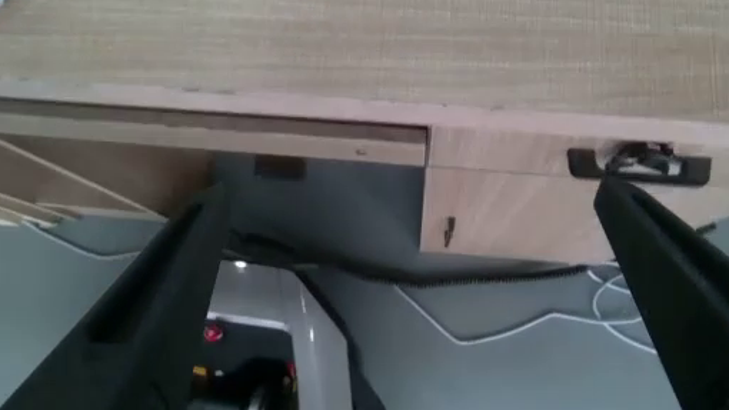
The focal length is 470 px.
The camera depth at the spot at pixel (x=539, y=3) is 0.314 m.
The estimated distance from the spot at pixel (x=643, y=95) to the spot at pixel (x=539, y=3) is 0.091 m.
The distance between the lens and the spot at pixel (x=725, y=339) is 0.074 m.
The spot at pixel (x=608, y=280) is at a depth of 0.987 m.
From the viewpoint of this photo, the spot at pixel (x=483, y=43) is 0.308 m away.
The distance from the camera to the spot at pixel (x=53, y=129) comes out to 0.468 m.
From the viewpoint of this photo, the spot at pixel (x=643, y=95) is 0.292 m away.
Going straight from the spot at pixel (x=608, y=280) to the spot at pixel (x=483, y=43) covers 0.857 m.
